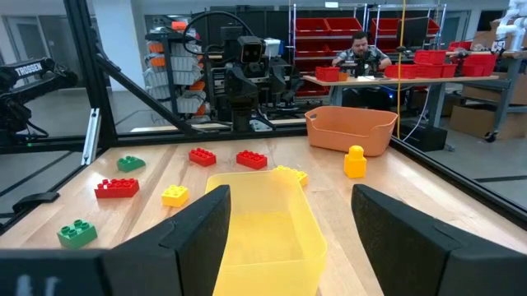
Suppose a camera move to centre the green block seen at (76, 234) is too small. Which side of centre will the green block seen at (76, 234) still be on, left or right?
left
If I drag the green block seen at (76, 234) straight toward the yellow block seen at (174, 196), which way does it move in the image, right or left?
right
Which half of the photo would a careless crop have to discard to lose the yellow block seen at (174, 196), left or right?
left
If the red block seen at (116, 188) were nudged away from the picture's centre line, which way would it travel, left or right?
left
